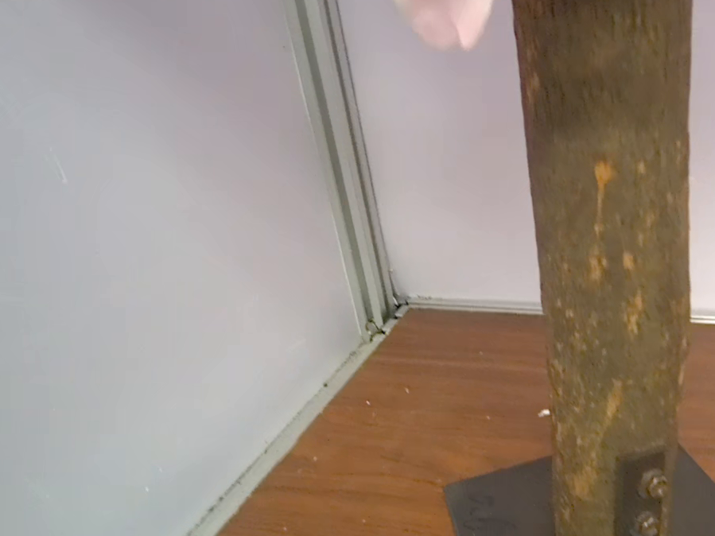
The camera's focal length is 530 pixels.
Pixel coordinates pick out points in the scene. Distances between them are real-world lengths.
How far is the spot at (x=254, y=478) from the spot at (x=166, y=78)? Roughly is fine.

approx. 231 mm

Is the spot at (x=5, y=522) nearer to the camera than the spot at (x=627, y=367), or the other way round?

the spot at (x=627, y=367)

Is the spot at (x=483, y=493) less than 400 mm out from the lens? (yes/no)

yes

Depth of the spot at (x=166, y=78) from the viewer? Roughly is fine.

approx. 380 mm

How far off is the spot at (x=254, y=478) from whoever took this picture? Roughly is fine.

approx. 360 mm

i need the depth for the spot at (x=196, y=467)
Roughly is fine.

approx. 368 mm

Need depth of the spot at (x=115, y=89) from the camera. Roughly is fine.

approx. 352 mm

